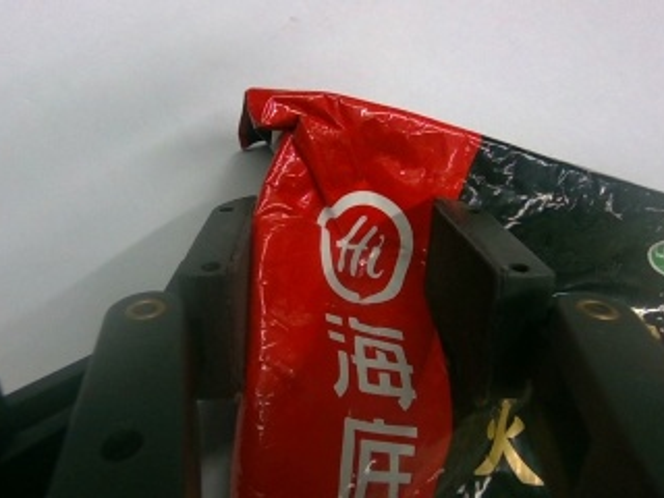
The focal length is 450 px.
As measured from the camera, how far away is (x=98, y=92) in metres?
0.108

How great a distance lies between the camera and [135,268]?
100 millimetres

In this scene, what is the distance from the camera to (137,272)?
0.328ft

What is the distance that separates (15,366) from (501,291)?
0.093m

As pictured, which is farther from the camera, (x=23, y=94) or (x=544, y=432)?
(x=23, y=94)

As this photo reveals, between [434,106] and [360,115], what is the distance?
6.4 centimetres

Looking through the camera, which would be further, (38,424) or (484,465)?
(484,465)

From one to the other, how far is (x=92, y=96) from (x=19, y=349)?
0.061 m

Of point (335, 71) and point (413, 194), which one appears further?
point (335, 71)

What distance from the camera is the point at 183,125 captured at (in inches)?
4.45

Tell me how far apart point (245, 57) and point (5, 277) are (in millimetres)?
81

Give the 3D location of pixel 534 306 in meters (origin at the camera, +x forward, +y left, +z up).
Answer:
(0.072, -0.032, -0.009)

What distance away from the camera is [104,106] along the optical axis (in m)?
0.108

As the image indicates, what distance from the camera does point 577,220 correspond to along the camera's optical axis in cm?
9.9

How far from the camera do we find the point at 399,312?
3.35 inches

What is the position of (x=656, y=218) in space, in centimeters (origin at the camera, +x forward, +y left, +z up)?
(10.3, -7.3, 0.7)

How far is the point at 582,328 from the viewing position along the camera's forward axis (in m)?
0.068
